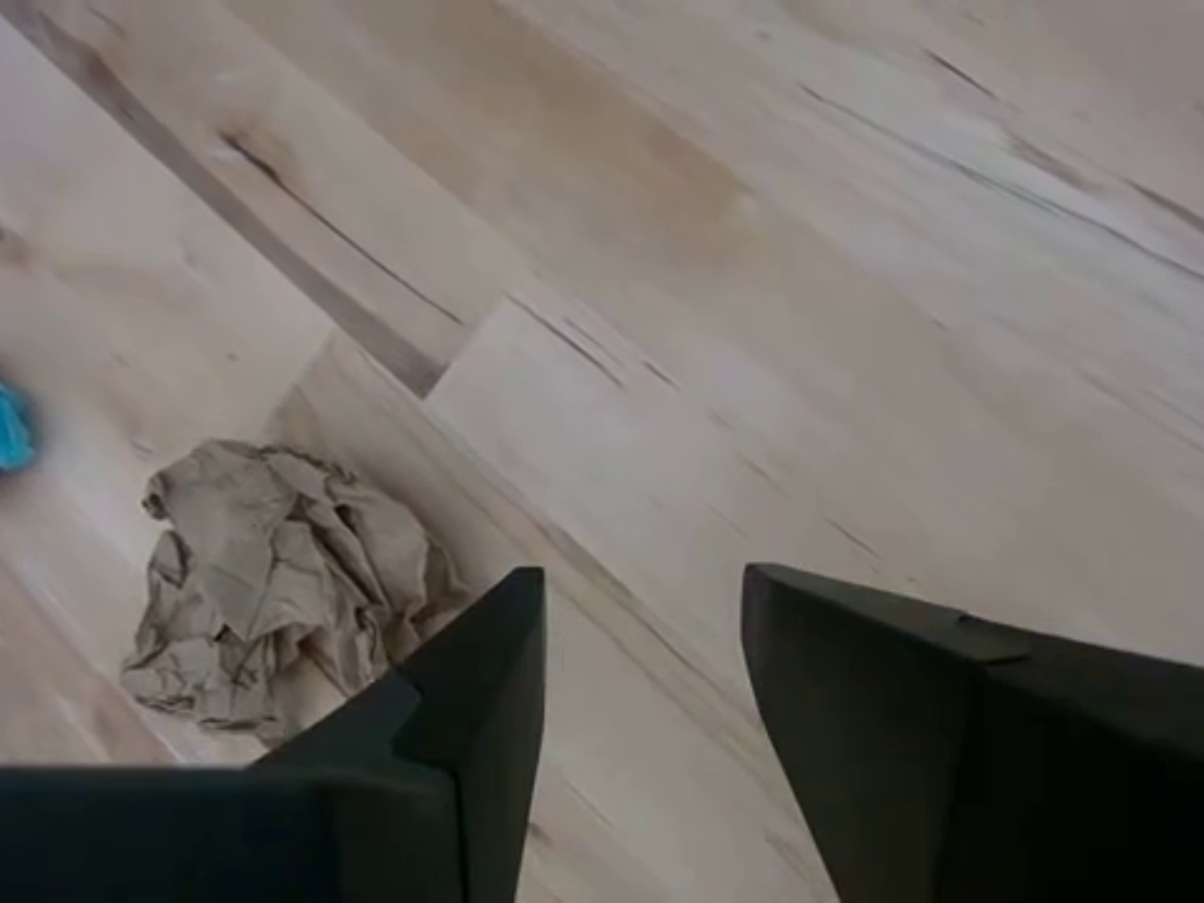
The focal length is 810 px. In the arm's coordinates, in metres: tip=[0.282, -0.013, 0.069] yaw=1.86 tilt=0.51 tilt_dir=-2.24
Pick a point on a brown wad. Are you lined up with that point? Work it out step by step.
Brown wad: pixel (274, 590)
Going straight down, the gripper lands at: (717, 555)
Gap right in the image ≈ -0.102 m
Gap up in the image ≈ -0.009 m
Image right, in the arm's axes = (cos(yaw), sin(yaw)) = (cos(1.86), sin(1.86)) = (-0.285, 0.958)
Image up, in the arm's axes = (-sin(yaw), cos(yaw)) = (-0.958, -0.285)
Move = gap right · image right + gap up · image up = -0.102 · (-0.285, 0.958) + (-0.009) · (-0.958, -0.285) = (0.038, -0.095) m
Goal = tip + move = (0.282, -0.013) + (0.038, -0.095) = (0.320, -0.108) m
Distance to move = √(0.038² + (-0.095)²) = 0.102 m
Lined up (within 0.02 m)? 0.102 ≥ 0.02, so no
